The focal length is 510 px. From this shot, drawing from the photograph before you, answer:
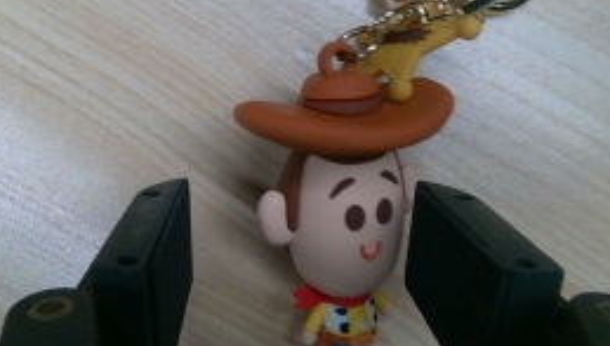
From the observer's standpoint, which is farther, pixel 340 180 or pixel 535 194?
pixel 535 194

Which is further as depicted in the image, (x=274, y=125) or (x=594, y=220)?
(x=594, y=220)

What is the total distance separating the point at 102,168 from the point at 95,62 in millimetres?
24

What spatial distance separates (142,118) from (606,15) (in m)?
0.111

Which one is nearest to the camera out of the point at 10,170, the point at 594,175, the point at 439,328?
the point at 439,328

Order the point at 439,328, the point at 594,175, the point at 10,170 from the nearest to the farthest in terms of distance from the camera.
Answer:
the point at 439,328 → the point at 10,170 → the point at 594,175

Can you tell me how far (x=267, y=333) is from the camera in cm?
12.0

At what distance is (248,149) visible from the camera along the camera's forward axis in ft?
0.387

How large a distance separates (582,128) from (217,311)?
0.098m

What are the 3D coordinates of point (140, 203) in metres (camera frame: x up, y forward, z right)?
(-0.005, 0.086, -0.028)

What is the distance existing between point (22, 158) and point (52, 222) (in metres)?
0.016

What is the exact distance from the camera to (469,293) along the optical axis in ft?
0.261

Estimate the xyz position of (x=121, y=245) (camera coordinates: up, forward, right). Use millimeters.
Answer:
(-11, 72, -27)

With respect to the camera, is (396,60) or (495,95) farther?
(495,95)

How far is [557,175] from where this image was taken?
0.425 ft

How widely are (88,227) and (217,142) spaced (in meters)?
0.036

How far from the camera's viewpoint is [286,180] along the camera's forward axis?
10.2 centimetres

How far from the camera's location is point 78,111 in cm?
11.2

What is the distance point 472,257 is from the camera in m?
0.079

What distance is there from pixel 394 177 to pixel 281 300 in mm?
49

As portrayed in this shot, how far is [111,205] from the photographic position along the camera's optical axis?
0.114 m

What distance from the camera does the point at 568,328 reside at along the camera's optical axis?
2.71 inches

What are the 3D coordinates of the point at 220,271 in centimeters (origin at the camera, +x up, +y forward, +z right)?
(-2.3, 11.8, -2.0)
